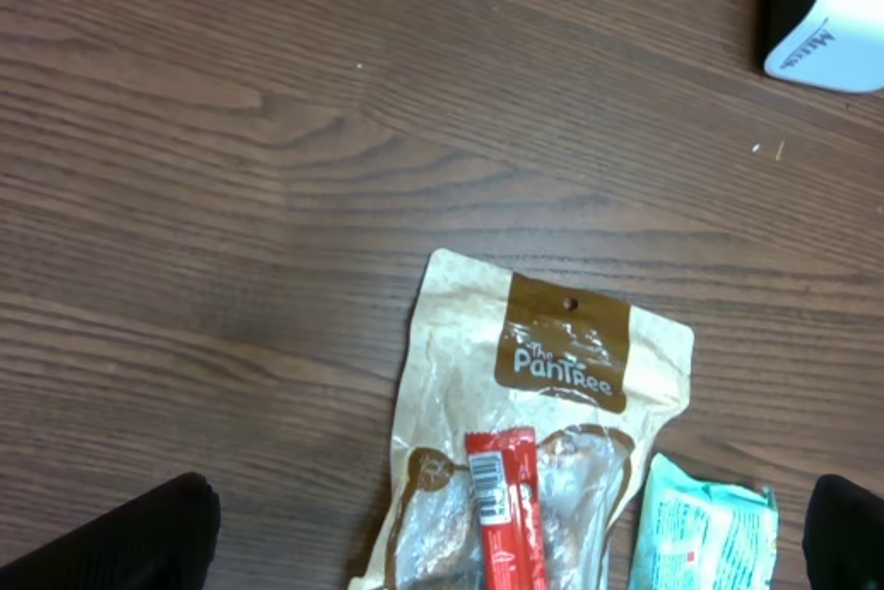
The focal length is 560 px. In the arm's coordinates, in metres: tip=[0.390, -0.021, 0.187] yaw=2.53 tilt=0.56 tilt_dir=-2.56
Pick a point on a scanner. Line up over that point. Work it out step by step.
Scanner: at (860, 35)
Going straight down, the gripper lands at: (418, 401)
Error right in the picture ~ 0.227 m
Error up in the picture ~ 0.194 m
Picture right, in the arm's axes = (cos(yaw), sin(yaw)) = (cos(2.53), sin(2.53)) = (-0.819, 0.574)
Picture up, in the arm's axes = (-sin(yaw), cos(yaw)) = (-0.574, -0.819)
Move = error right * picture right + error up * picture up = 0.227 * (-0.819, 0.574) + 0.194 * (-0.574, -0.819) = (-0.297, -0.029) m
Target = tip + move = (0.390, -0.021) + (-0.297, -0.029) = (0.093, -0.050) m
Length of the move = sqrt((-0.297)**2 + (-0.029)**2) = 0.298 m
Lined up before moving (within 0.02 m)? 0.298 >= 0.02, so no
